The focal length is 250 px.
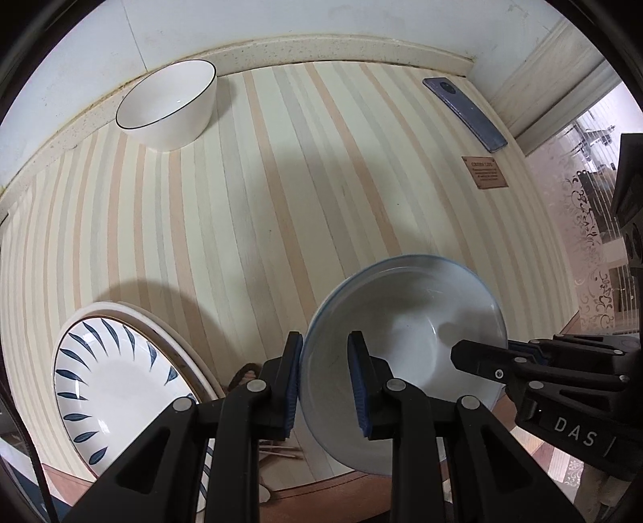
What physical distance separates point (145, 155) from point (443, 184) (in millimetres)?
332

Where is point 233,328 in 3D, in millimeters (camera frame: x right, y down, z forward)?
(-71, 43, 182)

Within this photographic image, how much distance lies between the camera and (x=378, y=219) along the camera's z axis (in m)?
0.216

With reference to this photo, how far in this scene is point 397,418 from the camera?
0.210 ft

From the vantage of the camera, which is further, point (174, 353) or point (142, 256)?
point (142, 256)

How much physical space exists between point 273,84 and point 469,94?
1.102 ft

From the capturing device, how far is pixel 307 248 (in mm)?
202

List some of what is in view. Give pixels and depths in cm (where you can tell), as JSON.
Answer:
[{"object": "phone", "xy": [466, 112], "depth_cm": 27.1}, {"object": "leaf-patterned plate", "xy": [116, 382]}, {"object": "striped worktop", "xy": [249, 209], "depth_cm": 20.1}, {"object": "brown label", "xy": [484, 172], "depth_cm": 25.3}]

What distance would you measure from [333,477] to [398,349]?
5.76 inches

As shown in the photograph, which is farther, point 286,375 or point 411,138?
point 411,138

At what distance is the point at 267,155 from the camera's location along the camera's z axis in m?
0.213

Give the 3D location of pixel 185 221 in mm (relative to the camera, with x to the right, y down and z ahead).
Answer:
(-122, -46, 191)

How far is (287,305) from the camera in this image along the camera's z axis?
0.626 feet

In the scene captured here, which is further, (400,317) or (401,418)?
(400,317)

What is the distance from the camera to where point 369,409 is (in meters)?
0.068

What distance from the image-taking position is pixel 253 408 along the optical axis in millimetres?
67

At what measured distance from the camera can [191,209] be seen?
0.194 metres

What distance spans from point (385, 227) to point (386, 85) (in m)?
0.224
